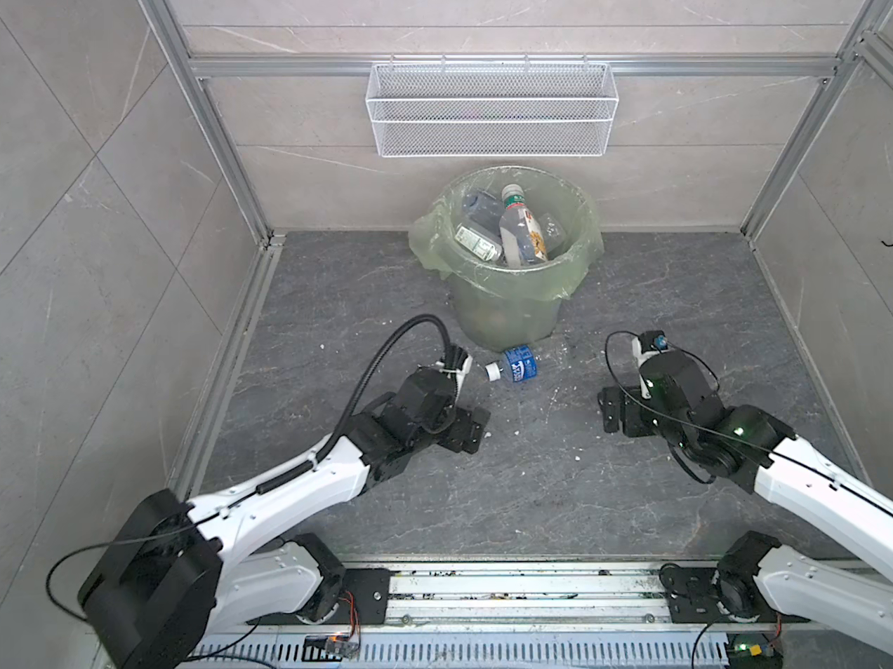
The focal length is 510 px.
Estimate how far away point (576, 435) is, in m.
0.92
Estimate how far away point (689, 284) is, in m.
1.14
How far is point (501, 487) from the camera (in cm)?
85.6
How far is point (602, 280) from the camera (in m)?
1.13
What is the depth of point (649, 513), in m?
0.83
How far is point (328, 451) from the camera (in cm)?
56.2
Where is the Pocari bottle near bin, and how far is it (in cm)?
(521, 364), 93.8 cm
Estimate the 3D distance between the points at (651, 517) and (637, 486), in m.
0.05
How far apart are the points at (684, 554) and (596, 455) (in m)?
0.19
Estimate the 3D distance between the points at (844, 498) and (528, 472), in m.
0.48
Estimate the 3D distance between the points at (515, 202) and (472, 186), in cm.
8.7
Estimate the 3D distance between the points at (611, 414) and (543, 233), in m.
0.34
